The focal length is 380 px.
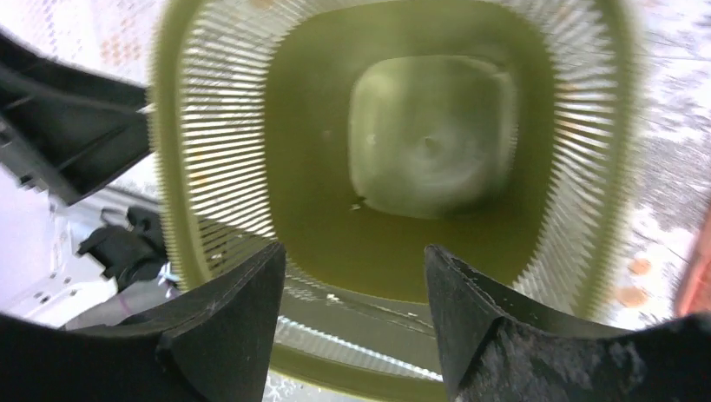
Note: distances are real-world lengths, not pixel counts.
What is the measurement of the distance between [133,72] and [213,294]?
62.2 cm

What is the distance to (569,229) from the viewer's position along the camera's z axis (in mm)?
442

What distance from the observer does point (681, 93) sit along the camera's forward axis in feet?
1.24

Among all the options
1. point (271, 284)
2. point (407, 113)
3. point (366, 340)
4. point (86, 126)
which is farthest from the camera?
point (366, 340)

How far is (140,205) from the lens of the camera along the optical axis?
64.9cm

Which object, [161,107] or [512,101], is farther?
[512,101]

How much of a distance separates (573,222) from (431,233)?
166mm

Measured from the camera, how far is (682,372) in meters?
0.04

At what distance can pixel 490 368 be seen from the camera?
0.252ft

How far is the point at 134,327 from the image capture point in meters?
0.07

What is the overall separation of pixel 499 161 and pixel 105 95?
1.298 feet

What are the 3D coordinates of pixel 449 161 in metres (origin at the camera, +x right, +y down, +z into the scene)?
(0.117, -0.049, 0.467)

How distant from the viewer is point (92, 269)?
48.1cm

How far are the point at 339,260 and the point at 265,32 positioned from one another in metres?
0.33

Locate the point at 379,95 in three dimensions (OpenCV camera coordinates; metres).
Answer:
(0.031, -0.133, 0.475)

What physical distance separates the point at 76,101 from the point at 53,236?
2.252 ft

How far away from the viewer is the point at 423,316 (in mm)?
528

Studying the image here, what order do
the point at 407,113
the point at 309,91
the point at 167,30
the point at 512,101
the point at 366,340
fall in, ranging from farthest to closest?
the point at 366,340 → the point at 407,113 → the point at 512,101 → the point at 309,91 → the point at 167,30

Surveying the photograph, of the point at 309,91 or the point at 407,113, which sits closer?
the point at 309,91

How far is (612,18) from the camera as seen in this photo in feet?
1.25

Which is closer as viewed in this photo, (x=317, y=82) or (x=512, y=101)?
(x=317, y=82)

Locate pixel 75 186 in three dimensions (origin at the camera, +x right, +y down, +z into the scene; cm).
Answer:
(-17.8, -0.9, 23.7)

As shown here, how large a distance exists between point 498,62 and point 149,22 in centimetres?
49.3
